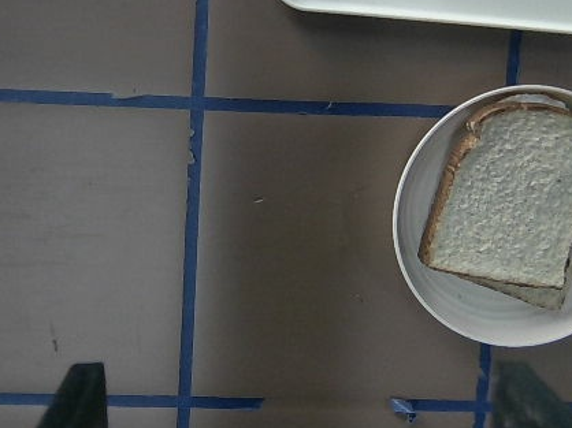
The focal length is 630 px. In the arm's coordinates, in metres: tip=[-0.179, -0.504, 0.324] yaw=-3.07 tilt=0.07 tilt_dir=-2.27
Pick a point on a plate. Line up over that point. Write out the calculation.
Plate: pixel (482, 313)
Going straight down, the gripper lands at: (243, 199)
Gap right in the image ≈ 0.185 m
Gap up in the image ≈ -0.094 m
Image right, in the arm's axes = (cos(yaw), sin(yaw)) = (cos(-3.07), sin(-3.07)) = (-0.997, -0.072)
Image up, in the arm's axes = (-sin(yaw), cos(yaw)) = (0.072, -0.997)
Move = gap right * image right + gap up * image up = 0.185 * (-0.997, -0.072) + (-0.094) * (0.072, -0.997) = (-0.191, 0.080) m
Target = tip + move = (-0.179, -0.504) + (-0.191, 0.080) = (-0.370, -0.424) m
Length of the move = sqrt((-0.191)^2 + 0.080^2) = 0.207 m
Lined up before moving (within 0.02 m)? 0.207 >= 0.02, so no
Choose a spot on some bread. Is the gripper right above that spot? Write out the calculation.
Bread: pixel (512, 209)
Going straight down, the gripper lands at: (243, 199)
Gap right in the image ≈ 0.193 m
Gap up in the image ≈ -0.008 m
Image right, in the arm's axes = (cos(yaw), sin(yaw)) = (cos(-3.07), sin(-3.07)) = (-0.997, -0.072)
Image up, in the arm's axes = (-sin(yaw), cos(yaw)) = (0.072, -0.997)
Move = gap right * image right + gap up * image up = 0.193 * (-0.997, -0.072) + (-0.008) * (0.072, -0.997) = (-0.193, -0.006) m
Target = tip + move = (-0.179, -0.504) + (-0.193, -0.006) = (-0.372, -0.510) m
Length of the move = sqrt((-0.193)^2 + (-0.006)^2) = 0.193 m
Lined up (within 0.02 m)? 0.193 >= 0.02, so no
